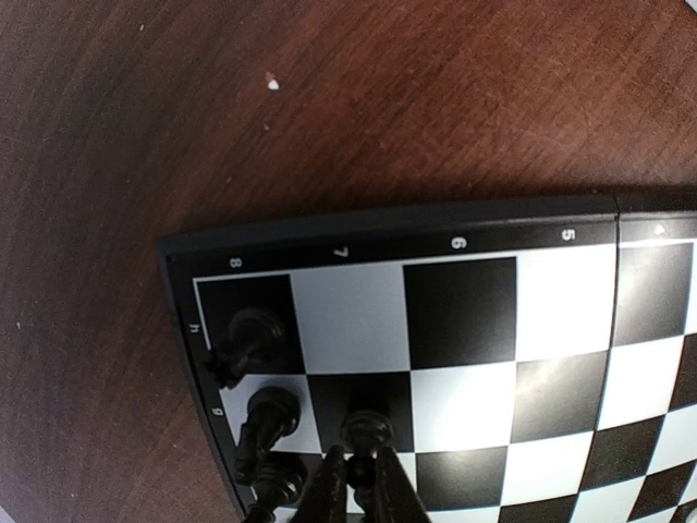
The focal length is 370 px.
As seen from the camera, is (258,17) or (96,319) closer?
(258,17)

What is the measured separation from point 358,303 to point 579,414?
0.271 feet

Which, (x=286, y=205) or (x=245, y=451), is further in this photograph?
(x=286, y=205)

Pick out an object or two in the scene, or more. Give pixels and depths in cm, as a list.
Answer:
- black pawn (368, 429): 10.4 cm

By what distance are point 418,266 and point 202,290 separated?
0.216 ft

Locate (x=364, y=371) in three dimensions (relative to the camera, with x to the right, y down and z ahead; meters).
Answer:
(0.002, 0.029, 0.106)

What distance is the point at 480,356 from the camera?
100mm

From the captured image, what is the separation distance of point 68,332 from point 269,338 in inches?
5.07

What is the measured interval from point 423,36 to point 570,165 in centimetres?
6.1

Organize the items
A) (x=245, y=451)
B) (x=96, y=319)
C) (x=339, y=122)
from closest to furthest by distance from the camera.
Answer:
1. (x=245, y=451)
2. (x=339, y=122)
3. (x=96, y=319)

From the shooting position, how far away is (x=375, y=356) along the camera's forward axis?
0.104 meters

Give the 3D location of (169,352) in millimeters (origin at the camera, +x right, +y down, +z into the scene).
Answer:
(-77, 33, 135)

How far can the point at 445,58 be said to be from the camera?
0.321ft

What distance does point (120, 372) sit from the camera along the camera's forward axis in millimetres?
143

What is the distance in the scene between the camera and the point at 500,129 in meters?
0.101

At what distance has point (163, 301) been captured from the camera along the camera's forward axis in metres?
0.130

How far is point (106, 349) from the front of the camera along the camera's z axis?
5.55 inches

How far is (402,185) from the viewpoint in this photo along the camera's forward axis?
109 millimetres
